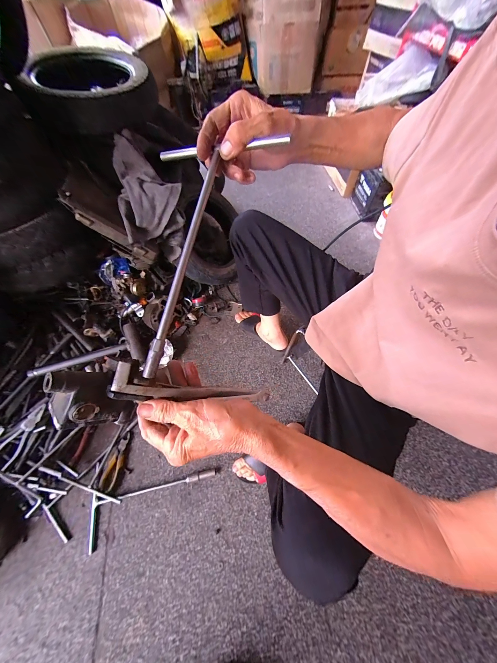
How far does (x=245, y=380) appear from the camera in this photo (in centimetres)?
74.7

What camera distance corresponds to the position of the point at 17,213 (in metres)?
0.572

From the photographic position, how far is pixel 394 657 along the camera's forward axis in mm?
462

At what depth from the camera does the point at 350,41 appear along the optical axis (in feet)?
5.223

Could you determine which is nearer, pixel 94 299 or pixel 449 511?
pixel 449 511

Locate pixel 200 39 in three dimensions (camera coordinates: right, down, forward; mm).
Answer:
(-315, -1929, 1445)

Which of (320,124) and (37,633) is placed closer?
(320,124)

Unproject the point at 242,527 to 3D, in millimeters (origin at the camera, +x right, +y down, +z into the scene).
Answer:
(-17, 504, 563)

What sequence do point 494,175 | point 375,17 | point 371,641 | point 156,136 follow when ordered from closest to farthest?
point 494,175
point 371,641
point 156,136
point 375,17

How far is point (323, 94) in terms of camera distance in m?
1.749

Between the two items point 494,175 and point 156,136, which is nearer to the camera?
point 494,175

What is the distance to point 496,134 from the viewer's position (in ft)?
0.514

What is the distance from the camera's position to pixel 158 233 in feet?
2.183

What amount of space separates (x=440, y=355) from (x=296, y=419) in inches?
20.18

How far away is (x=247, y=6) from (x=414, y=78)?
4.226 ft

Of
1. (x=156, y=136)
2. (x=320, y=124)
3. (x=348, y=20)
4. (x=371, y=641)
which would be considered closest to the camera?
(x=320, y=124)

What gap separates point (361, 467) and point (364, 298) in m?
0.275

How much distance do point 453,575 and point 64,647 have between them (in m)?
0.792

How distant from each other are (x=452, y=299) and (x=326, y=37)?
8.243ft

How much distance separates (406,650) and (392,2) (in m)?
2.411

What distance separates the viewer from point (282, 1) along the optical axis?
1302 mm

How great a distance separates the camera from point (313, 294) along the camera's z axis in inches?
19.62

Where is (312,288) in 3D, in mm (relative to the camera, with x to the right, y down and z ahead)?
(145, -98, 499)
